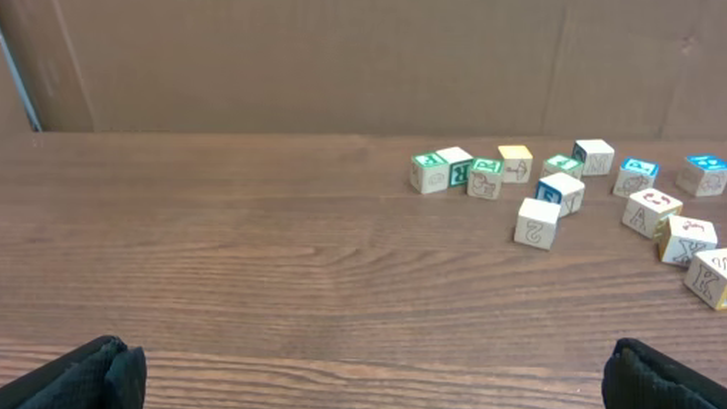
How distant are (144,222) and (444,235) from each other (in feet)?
0.942

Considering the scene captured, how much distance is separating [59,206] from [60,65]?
10.96 inches

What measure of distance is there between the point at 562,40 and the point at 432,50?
15.1 cm

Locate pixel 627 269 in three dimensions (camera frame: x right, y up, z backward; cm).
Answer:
(21.1, -5.2, -37.3)

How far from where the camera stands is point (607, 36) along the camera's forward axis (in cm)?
53.6

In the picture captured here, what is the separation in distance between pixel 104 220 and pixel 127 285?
11.7 centimetres

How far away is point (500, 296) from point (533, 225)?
0.074 metres

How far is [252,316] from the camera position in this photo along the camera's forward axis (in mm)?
336

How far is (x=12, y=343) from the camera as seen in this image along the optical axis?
0.316m

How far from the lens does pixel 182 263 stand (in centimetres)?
39.1

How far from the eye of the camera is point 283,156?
565mm

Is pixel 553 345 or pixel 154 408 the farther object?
pixel 553 345

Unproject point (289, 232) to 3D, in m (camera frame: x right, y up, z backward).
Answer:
(-0.069, -0.026, -0.428)

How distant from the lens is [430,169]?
1.532 feet

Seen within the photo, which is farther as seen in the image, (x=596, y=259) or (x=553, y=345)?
(x=596, y=259)

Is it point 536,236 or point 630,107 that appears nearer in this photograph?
point 536,236

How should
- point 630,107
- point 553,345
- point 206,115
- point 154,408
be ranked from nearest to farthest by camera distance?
point 154,408 < point 553,345 < point 630,107 < point 206,115

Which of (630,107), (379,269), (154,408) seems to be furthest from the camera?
(630,107)

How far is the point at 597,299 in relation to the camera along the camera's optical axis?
1.132 feet

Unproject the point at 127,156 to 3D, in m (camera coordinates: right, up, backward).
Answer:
(-0.299, 0.061, -0.581)

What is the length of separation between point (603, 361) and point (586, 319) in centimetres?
3.7

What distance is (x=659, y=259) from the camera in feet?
1.255

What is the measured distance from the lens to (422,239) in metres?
0.412
